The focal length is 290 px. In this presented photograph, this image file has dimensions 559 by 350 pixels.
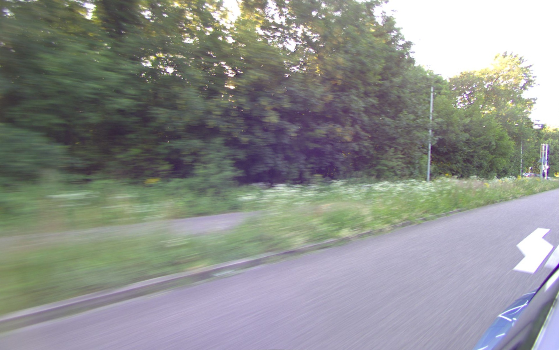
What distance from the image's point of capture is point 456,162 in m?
28.3

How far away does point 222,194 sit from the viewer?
11.0 meters

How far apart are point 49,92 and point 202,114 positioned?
4.83 meters

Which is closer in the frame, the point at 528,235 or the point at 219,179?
the point at 528,235

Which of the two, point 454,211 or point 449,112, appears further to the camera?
point 449,112

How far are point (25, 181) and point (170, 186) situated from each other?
3892 mm

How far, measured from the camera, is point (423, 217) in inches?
367

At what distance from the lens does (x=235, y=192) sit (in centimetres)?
1099

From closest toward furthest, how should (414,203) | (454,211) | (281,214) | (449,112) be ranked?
1. (281,214)
2. (414,203)
3. (454,211)
4. (449,112)

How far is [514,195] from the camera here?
1813cm

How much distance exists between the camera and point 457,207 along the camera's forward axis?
11.7 metres

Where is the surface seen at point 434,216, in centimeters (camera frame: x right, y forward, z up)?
(533, 971, -146)

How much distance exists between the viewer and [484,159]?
102 ft

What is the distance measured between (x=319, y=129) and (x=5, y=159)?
1106cm

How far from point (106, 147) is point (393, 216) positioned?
1122cm

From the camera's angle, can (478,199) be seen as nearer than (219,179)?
No

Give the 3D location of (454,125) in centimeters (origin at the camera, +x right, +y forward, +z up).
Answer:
(1613, 2616, 399)

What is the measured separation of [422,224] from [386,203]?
1123 millimetres

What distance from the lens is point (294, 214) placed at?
24.0 feet

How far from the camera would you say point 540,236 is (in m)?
6.85

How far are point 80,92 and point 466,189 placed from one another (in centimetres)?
1524

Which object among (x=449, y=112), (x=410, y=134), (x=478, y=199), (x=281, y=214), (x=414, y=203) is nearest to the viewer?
(x=281, y=214)

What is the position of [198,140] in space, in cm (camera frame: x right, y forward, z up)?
(-316, 1188, 124)
